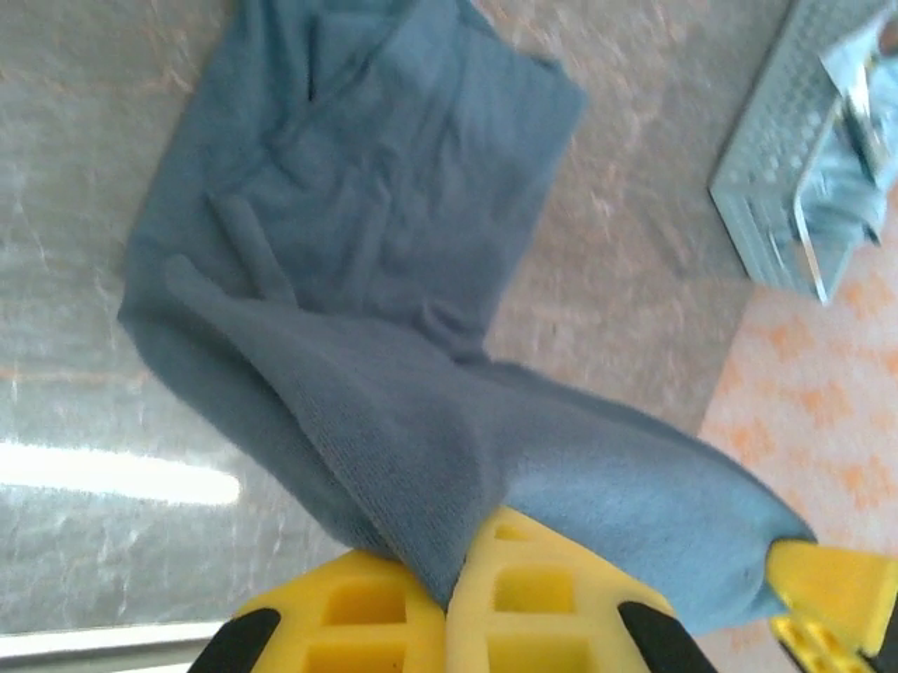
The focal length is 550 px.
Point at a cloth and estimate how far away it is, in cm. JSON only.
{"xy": [329, 241], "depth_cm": 27.3}
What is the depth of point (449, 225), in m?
0.331
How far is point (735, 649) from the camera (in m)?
0.638
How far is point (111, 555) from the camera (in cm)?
24.9
